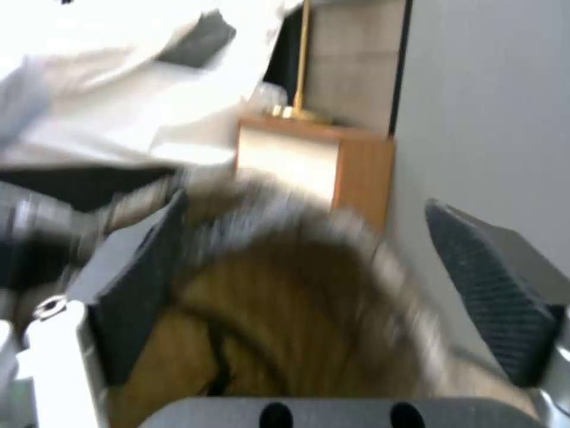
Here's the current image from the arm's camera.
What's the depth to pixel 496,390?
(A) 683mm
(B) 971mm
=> (A) 683mm
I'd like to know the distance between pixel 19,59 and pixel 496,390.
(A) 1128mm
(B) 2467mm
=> (A) 1128mm
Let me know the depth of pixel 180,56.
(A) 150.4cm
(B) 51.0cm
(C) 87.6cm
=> (C) 87.6cm
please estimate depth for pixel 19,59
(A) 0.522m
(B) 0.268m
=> (A) 0.522m
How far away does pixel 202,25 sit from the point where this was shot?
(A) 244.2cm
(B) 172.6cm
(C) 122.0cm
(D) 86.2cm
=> (D) 86.2cm
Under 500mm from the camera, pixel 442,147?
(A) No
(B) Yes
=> (A) No
